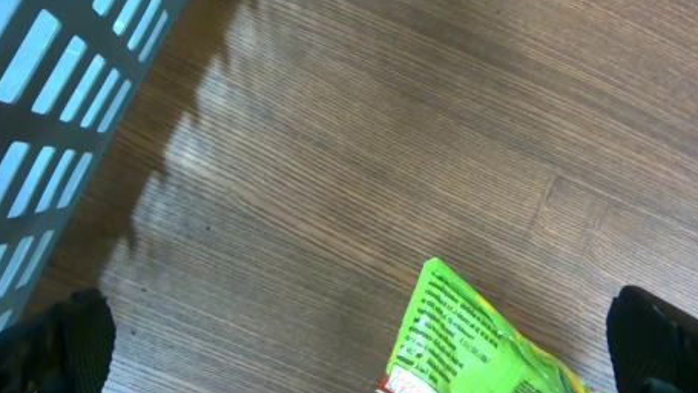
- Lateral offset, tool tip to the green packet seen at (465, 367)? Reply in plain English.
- The left/right displacement of the green packet seen at (465, 367) relative to the tool tip is 5.2 cm right.
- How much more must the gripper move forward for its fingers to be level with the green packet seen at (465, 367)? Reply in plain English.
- To be level with the green packet seen at (465, 367), the gripper must still advance 10.4 cm.
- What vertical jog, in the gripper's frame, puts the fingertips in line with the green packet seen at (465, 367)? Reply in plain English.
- Seen from the wrist camera, the green packet seen at (465, 367) sits off the gripper axis vertically, at 14.1 cm down.
